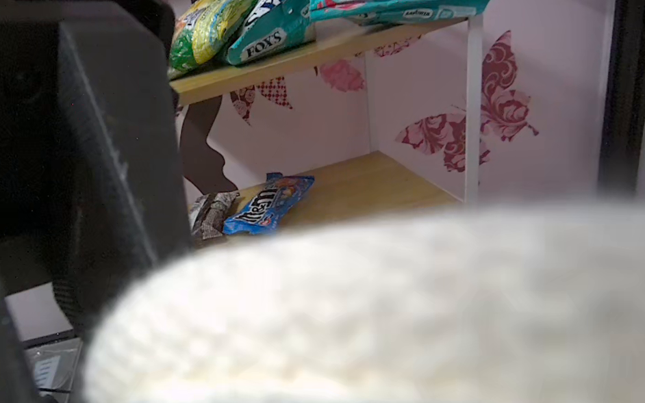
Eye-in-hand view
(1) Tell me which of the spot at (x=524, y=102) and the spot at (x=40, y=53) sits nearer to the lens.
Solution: The spot at (x=40, y=53)
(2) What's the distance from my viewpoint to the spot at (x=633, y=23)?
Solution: 710mm
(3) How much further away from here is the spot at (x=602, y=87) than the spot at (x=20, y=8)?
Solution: 683mm
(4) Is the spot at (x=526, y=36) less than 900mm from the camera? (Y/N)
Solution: Y
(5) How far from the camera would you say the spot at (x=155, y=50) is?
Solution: 89mm
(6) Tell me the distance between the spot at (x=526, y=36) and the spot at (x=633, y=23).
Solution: 110mm
